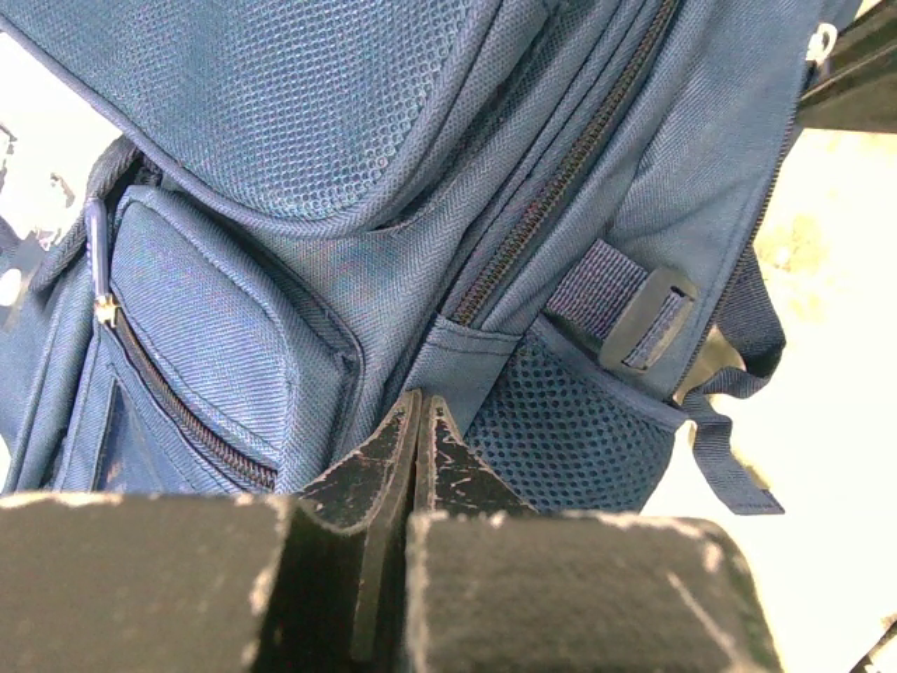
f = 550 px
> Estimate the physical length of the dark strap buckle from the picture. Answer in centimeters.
3.6
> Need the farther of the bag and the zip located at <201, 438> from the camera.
zip
